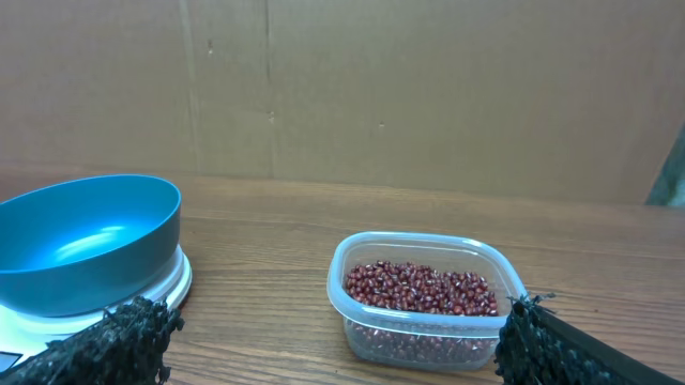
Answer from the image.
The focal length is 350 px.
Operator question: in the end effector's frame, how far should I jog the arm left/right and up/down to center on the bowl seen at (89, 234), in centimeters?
Left 27.3 cm / down 12.8 cm
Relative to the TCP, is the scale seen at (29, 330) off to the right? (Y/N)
N
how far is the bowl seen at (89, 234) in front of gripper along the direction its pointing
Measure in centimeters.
24.6 cm
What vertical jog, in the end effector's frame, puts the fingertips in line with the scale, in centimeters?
Down 14.6 cm
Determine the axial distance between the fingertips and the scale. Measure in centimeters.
13.1 cm
